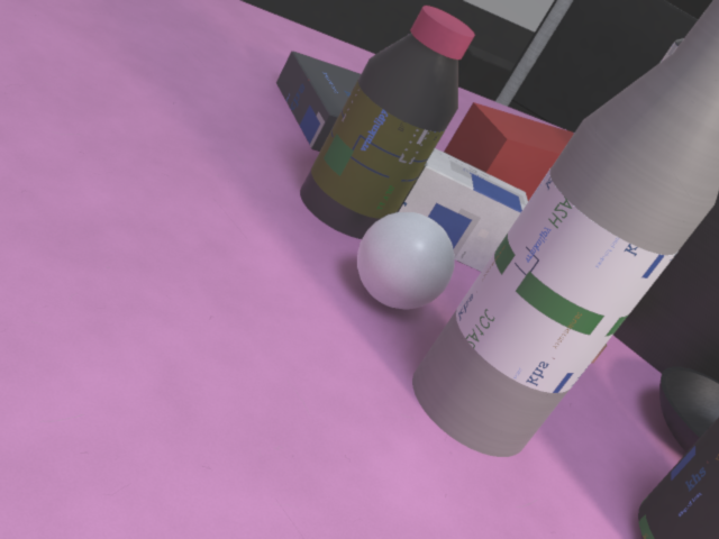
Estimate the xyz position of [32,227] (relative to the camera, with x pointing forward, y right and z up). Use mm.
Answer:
(398, -135, 17)

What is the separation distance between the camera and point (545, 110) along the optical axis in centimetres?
211.4

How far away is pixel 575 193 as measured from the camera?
0.37 m

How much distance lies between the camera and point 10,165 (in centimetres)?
42.7

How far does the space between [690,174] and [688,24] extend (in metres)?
1.76

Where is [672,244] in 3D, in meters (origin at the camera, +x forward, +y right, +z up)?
(0.375, 0.120, 0.010)

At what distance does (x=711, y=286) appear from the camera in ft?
1.81

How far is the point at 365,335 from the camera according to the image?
0.46 m

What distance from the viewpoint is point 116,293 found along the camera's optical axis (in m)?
0.39

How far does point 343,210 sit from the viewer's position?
521 mm

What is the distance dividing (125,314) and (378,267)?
13.1 centimetres

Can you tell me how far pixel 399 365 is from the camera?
0.45m

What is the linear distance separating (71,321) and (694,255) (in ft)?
1.17

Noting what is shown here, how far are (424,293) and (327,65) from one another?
0.814ft

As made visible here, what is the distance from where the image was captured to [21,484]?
292mm

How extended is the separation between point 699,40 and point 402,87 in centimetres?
16.8

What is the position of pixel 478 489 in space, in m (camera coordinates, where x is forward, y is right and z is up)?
(0.400, 0.049, -0.090)
